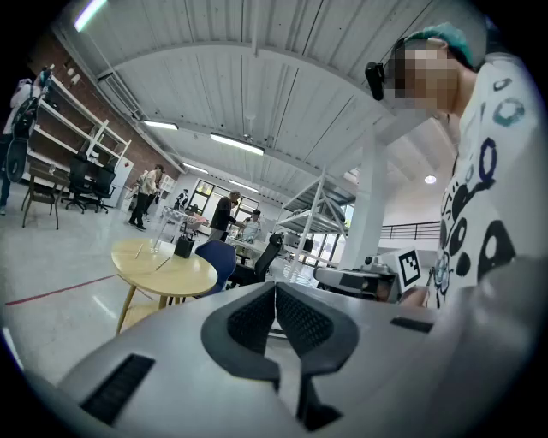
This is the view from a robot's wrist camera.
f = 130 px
**closest to cam between pixel [288, 142] and pixel [314, 128]?**
Pixel [314, 128]

**How far away does pixel [335, 120] sit from the point where this was shot?**
1.59 m

**which one is more distant pixel [275, 151] or pixel [330, 288]**
Pixel [275, 151]

**Would you say pixel [174, 162] lies more than 2 m from where the camera is?**
Yes

**From the camera, how far is pixel [300, 140]?**
2.31 m

**Quick check: how far is pixel [288, 142] from pixel [275, 151]?**
0.44 m

**Kindly provide the distance between pixel [335, 120] and pixel [300, 140].**
0.82 m

